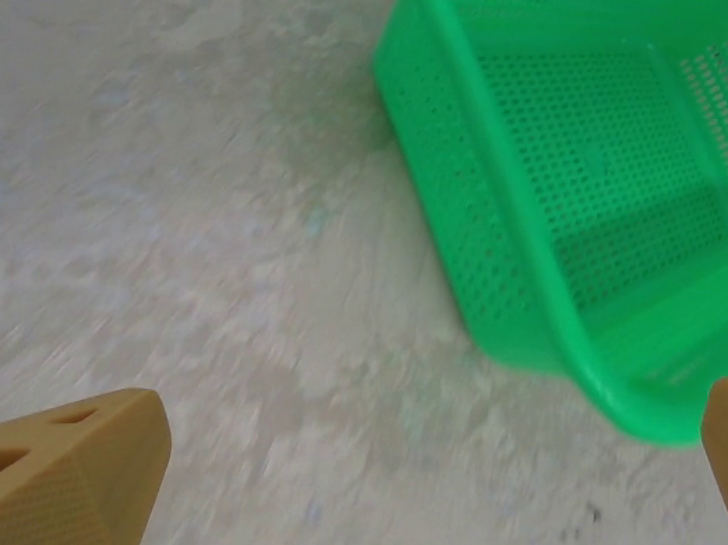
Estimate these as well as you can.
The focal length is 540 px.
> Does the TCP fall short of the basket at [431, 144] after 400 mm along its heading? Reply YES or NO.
NO.
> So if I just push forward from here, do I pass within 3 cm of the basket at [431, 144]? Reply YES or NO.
YES.
